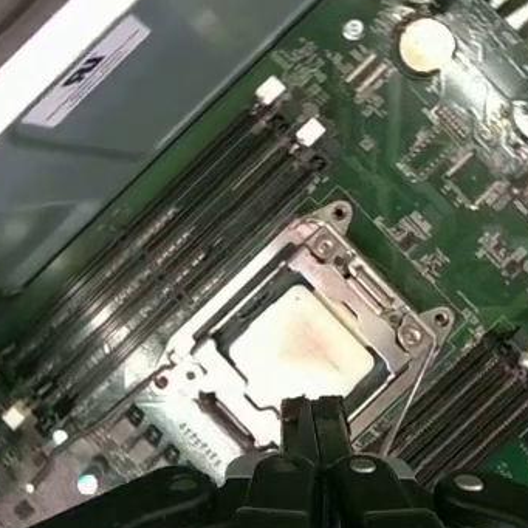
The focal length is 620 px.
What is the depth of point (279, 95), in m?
0.230
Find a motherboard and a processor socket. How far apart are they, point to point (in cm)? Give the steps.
Motherboard: at (398, 226), depth: about 23.3 cm
Processor socket: at (305, 321), depth: about 22.6 cm
Offset across the image: about 4.9 cm
Depth offset = 23.3 - 22.6 = 0.7 cm
Total distance = sqrt(offset across the image^2 + depth offset^2) = sqrt(4.9^2 + 0.7^2) = 4.9 cm
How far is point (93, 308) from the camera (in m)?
0.235
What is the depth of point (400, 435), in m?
0.230
